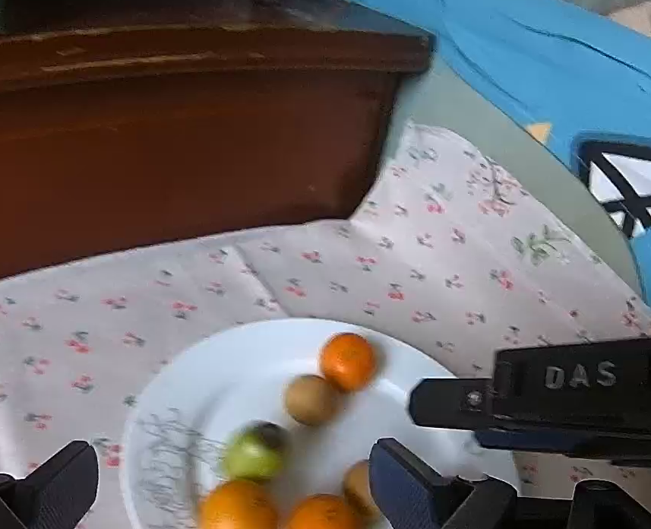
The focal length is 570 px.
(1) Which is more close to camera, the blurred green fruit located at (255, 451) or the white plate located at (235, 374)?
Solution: The blurred green fruit
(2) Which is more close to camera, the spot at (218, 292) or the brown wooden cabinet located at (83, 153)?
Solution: The brown wooden cabinet located at (83, 153)
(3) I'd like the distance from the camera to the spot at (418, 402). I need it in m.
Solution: Approx. 0.22 meters
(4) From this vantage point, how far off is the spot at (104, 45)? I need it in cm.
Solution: Approx. 28 centimeters
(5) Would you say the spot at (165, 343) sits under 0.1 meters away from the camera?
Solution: No
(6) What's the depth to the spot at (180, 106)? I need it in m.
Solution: Approx. 0.34 meters
